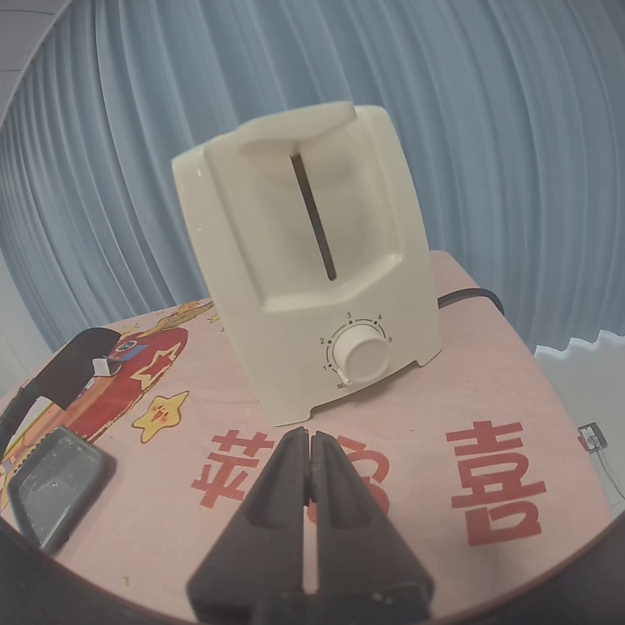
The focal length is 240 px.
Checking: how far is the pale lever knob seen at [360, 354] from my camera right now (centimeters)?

Around 12.2 cm.

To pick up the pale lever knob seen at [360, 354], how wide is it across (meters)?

I'd say 0.028 m.

